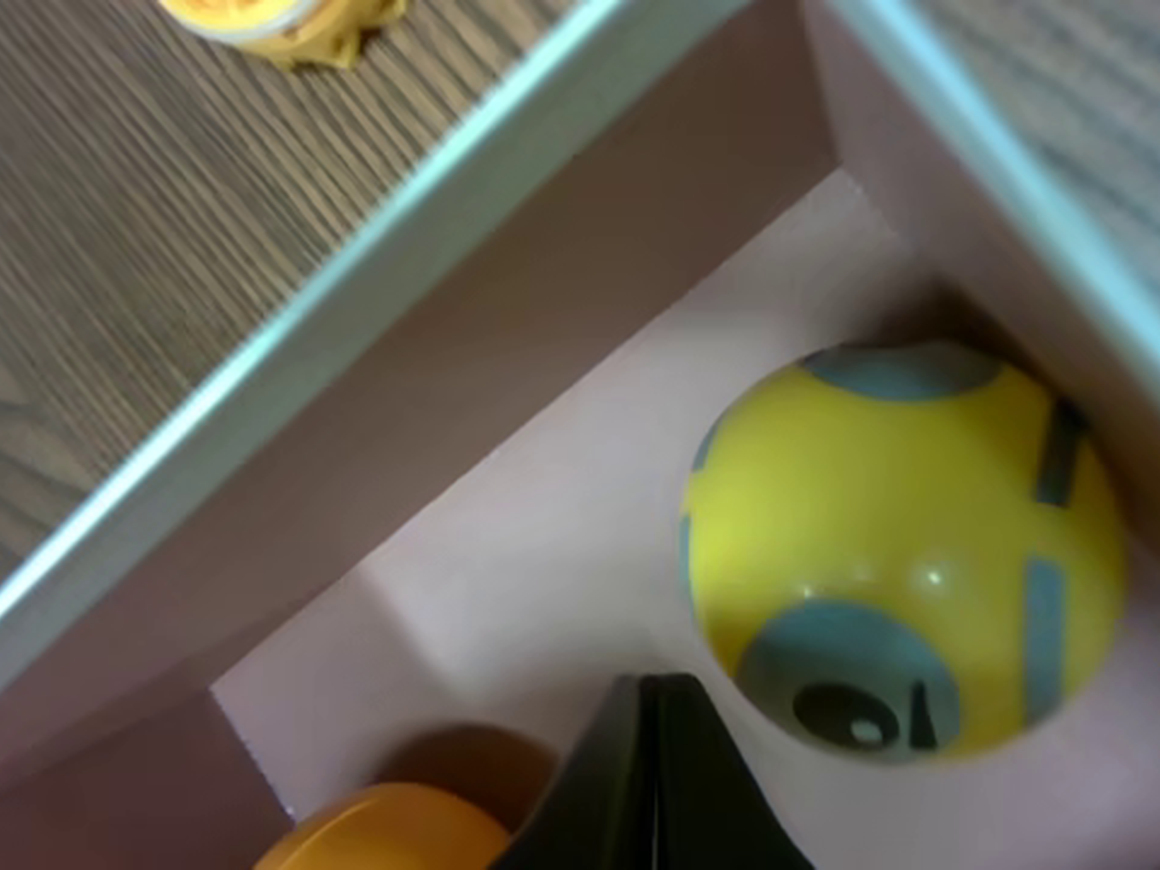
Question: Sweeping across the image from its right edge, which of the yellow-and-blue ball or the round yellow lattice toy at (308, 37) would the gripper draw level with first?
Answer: The yellow-and-blue ball.

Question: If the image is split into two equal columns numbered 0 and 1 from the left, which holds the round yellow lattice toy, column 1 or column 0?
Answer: Column 0.

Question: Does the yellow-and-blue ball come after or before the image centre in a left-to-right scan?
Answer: After.

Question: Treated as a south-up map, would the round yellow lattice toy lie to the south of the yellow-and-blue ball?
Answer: Yes.

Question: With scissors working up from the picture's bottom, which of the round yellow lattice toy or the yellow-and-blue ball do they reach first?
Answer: The yellow-and-blue ball.

